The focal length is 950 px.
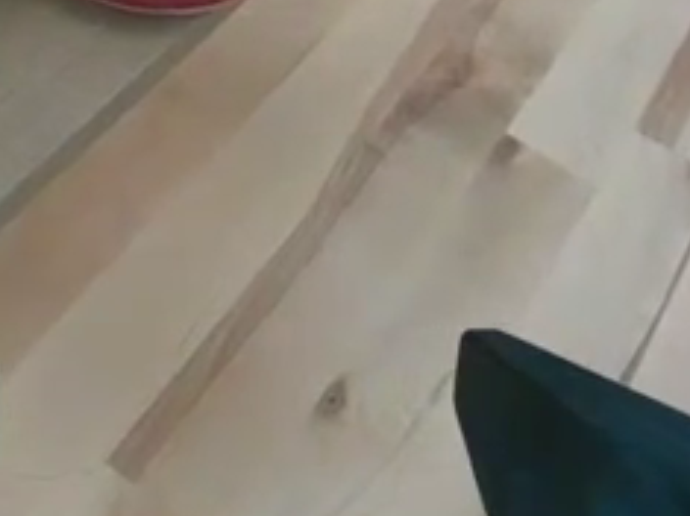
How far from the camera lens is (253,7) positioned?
43.1 centimetres

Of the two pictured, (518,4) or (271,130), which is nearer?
(271,130)

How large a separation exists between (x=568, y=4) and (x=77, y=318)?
29.5 centimetres

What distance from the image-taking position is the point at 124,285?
1.117 feet

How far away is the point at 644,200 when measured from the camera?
43.4cm

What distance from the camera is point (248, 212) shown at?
1.222ft

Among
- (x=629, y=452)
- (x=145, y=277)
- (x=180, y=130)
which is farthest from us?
(x=180, y=130)

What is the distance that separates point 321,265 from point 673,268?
0.147m

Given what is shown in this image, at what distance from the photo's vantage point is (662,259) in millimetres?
419

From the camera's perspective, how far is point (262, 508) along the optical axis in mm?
315

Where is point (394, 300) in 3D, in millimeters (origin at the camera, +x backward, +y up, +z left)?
(-371, -16, -17)

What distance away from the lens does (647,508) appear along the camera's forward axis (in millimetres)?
81

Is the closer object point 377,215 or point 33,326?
point 33,326

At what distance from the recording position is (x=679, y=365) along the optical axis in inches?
15.51

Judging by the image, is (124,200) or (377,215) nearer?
(124,200)

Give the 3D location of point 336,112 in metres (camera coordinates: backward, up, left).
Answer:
(-0.412, 0.062, 0.005)

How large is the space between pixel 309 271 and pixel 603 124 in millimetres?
165

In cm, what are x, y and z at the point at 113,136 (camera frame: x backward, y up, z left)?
(-37.2, 4.9, 9.3)

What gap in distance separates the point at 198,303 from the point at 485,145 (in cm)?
15.2

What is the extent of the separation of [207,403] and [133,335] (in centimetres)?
3.5

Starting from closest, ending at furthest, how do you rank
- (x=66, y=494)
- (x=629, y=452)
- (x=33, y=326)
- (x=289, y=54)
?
(x=629, y=452) → (x=66, y=494) → (x=33, y=326) → (x=289, y=54)

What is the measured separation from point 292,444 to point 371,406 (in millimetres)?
33

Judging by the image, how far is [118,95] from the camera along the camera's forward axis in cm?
19.9
